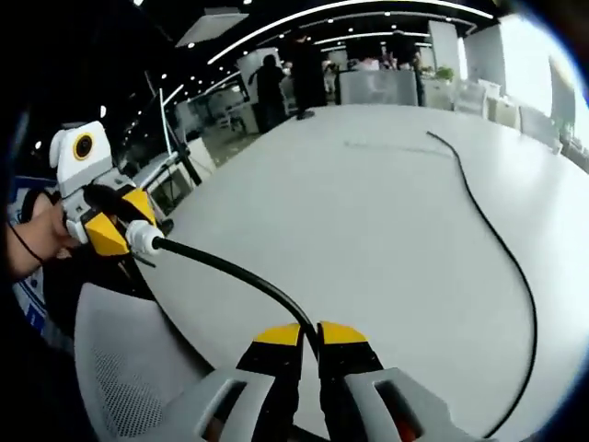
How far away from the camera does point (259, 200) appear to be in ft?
1.362

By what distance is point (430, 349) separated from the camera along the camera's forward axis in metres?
0.139

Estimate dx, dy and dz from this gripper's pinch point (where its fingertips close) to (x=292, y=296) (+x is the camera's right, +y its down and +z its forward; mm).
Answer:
(-17, 22, 109)

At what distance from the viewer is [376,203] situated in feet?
1.024

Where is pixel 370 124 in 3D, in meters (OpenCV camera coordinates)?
(0.247, -0.377, 0.604)

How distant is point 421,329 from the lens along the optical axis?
158 mm

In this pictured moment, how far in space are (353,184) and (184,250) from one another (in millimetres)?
332

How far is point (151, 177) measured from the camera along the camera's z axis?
45.4 centimetres

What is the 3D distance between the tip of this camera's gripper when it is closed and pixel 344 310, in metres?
0.094

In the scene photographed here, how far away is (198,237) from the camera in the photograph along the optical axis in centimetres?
38.7

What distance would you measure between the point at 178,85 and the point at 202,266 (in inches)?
212.30

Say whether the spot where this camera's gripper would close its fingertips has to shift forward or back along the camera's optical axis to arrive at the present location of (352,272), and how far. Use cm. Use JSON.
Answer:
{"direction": "forward", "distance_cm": 11.0}

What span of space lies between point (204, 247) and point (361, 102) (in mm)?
1074

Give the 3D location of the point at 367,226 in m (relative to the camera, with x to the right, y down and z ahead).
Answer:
(0.098, -0.003, 0.281)

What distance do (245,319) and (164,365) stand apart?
0.151 m

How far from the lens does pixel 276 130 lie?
2.750 feet

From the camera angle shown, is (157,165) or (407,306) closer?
(407,306)

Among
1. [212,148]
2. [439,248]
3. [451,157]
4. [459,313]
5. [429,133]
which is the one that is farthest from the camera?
[212,148]

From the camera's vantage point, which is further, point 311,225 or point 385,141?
point 385,141

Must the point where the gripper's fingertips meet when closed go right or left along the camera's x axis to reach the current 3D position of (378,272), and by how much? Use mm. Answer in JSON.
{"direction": "right", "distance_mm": 91}

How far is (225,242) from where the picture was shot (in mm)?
345

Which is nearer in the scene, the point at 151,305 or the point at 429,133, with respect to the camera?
the point at 151,305

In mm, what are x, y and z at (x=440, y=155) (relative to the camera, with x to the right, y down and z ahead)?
(344, -184, 371)

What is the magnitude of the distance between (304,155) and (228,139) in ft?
14.334

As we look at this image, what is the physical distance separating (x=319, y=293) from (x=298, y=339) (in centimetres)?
14.8

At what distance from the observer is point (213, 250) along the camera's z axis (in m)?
0.341

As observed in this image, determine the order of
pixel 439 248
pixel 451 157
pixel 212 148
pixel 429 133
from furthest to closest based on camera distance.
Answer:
pixel 212 148
pixel 429 133
pixel 451 157
pixel 439 248
